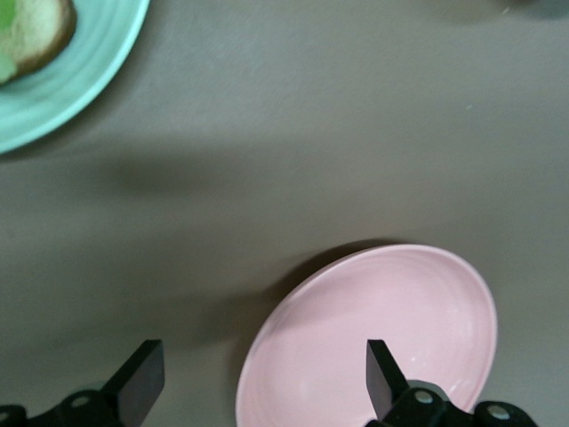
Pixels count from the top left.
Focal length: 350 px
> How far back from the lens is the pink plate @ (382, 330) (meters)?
That's 0.254m.
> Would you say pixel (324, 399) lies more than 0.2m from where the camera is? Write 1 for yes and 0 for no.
1
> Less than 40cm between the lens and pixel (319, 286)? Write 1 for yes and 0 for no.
1
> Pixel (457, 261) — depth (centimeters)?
Its depth is about 22.7cm.
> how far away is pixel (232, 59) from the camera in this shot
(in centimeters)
That's 17.8cm.
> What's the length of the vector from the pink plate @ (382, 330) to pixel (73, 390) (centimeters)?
Around 20.4cm, point to point.
